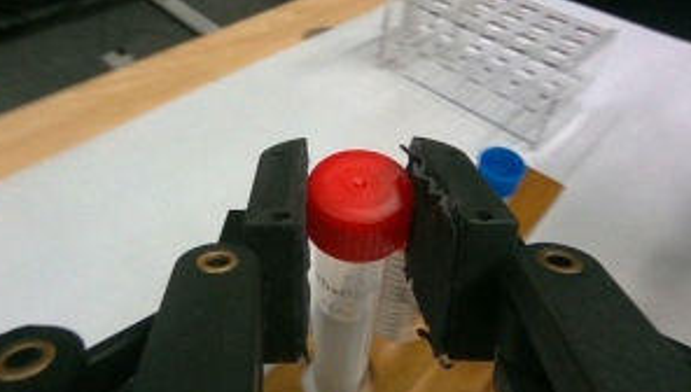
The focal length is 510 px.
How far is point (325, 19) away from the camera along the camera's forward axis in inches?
21.45

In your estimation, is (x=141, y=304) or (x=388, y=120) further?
(x=388, y=120)

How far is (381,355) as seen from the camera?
0.165 m

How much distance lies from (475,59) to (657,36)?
11.26 inches

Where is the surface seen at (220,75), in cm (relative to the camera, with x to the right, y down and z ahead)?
(-11.4, -11.0, 45.0)

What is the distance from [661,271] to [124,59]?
60.68 inches

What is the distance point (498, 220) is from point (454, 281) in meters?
0.011

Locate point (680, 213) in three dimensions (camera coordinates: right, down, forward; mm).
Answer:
(222, 11, 352)

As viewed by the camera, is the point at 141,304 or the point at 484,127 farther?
the point at 484,127

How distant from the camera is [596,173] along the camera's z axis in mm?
372

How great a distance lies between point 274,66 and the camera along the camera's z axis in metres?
0.433

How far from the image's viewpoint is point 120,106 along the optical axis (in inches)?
16.05

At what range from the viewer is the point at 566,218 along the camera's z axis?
1.109 feet

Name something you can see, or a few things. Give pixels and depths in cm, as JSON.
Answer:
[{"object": "blue cap", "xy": [500, 169], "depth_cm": 18.0}]

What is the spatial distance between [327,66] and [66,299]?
28.0 centimetres

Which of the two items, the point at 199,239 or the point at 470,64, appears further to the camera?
the point at 470,64

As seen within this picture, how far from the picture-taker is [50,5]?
171.4 cm

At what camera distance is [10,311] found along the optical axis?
25.0cm
